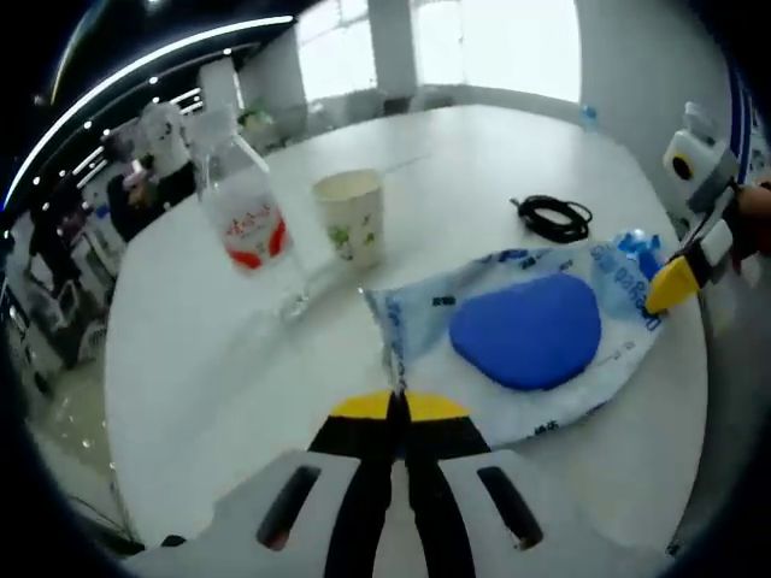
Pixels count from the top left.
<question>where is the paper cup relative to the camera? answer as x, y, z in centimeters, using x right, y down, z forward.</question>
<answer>(-3.5, -5.2, 19.9)</answer>
